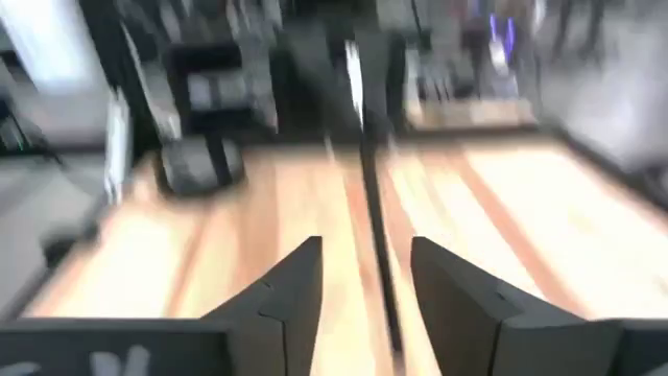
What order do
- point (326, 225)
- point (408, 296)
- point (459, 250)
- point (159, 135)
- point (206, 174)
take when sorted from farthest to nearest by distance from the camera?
point (159, 135)
point (206, 174)
point (326, 225)
point (459, 250)
point (408, 296)

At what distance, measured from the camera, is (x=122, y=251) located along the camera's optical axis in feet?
1.265

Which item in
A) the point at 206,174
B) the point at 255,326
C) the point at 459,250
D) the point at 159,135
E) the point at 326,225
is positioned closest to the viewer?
the point at 255,326

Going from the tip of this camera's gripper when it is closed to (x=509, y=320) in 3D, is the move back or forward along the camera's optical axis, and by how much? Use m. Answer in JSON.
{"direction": "back", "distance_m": 0.052}

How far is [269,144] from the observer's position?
23.41 inches

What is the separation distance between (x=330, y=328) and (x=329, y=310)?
0.062ft

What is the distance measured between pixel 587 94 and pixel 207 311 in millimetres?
3987

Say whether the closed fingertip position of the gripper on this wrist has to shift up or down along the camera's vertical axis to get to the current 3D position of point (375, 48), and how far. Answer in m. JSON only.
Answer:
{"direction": "up", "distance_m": 0.101}

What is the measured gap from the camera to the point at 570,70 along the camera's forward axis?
364.9 cm

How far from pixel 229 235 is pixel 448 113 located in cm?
49.9

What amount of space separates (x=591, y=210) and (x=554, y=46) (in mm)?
4036

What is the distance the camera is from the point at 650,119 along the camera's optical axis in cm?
274.5

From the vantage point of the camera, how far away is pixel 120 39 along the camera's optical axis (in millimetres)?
461

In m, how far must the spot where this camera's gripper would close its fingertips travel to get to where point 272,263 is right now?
0.277

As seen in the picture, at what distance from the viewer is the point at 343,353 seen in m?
0.281

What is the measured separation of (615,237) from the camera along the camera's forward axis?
1.297 feet

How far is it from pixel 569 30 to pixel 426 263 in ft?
14.854

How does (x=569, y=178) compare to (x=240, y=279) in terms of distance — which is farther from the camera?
(x=569, y=178)

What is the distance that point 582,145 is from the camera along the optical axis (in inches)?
22.14

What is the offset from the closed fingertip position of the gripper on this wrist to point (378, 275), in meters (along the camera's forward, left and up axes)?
(0.243, -0.034, -0.070)

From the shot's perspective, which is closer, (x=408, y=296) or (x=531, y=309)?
(x=531, y=309)

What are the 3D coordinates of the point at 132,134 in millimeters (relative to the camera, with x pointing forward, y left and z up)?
(516, 311, 85)

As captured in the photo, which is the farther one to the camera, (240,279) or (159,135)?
(159,135)

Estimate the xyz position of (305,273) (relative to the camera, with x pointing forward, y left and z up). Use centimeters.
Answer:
(7.7, 0.7, -1.9)

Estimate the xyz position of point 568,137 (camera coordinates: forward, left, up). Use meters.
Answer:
(0.597, -0.415, 0.093)

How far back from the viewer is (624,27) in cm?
351.0

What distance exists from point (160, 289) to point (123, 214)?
0.164m
